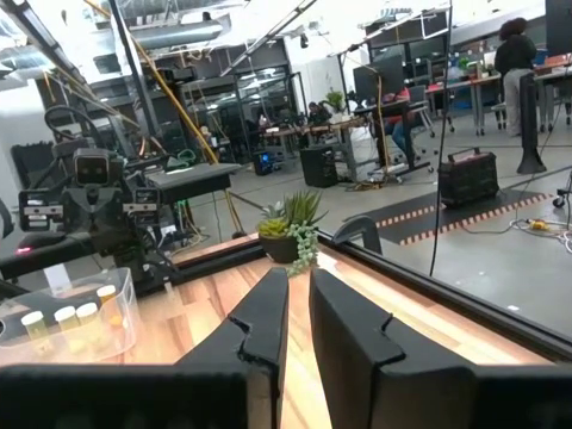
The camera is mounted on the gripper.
**Which is nearer to the camera, would you say: point 317,92 or point 73,35?**
Point 73,35

**Which is nearer to the camera, would you say: point 286,256 or point 411,247?**
Point 286,256

**Which is nearer to the camera, would you say: point 203,62 or point 135,18?**
Point 135,18

**Looking at this photo, what's the depth of point 549,240, in m?**
Roughly 2.48 meters

**What is the true 3D distance from point 286,256 to point 317,92, in m?**
Roughly 5.08 meters

